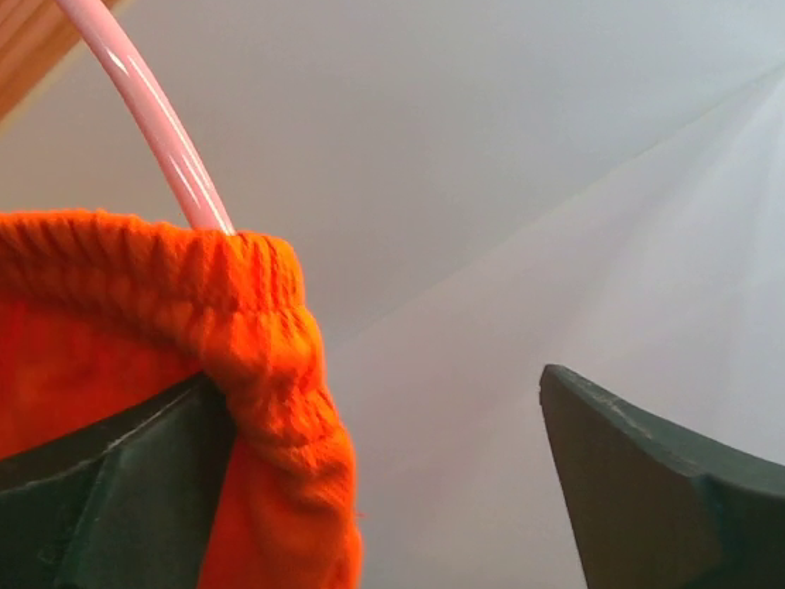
Measure the sideways offset of the orange fabric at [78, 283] from the jaws. 0.077 metres left
How far does the TCP still need to travel forward to reach the level of the orange fabric? 0.010 metres
